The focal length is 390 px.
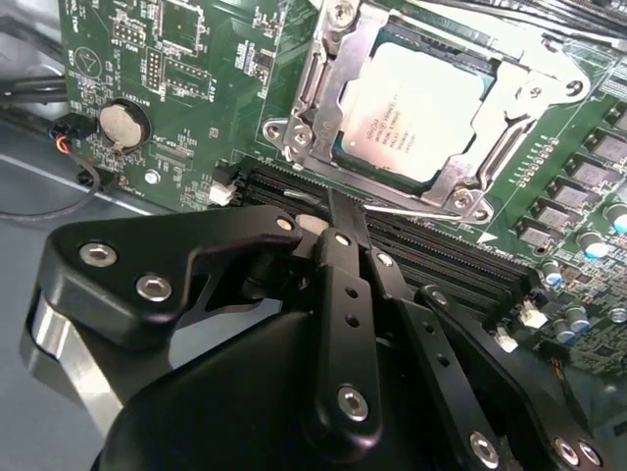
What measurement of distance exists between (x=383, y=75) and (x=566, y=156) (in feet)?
0.25

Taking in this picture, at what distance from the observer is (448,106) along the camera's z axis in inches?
5.36

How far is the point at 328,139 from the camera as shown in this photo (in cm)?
15.3

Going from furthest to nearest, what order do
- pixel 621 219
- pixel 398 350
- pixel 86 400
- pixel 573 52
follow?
pixel 621 219
pixel 573 52
pixel 398 350
pixel 86 400

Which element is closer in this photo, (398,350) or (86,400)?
(86,400)

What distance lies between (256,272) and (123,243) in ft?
0.13

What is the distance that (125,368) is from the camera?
6.8 cm

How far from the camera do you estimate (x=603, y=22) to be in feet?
0.39

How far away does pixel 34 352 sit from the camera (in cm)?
7.7

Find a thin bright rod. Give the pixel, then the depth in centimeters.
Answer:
(397, 210), 17.3 centimeters

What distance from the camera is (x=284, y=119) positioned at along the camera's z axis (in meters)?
0.16

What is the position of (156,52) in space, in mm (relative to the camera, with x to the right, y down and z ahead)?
(-63, -73, 156)

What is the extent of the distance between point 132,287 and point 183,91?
118 millimetres

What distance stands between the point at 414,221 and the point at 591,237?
0.231ft

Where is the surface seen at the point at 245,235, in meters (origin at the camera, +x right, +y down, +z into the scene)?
(-0.017, 0.001, 0.101)

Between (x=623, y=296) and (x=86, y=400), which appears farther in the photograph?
(x=623, y=296)

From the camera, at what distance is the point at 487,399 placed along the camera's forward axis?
0.329 feet

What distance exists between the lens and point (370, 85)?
138mm
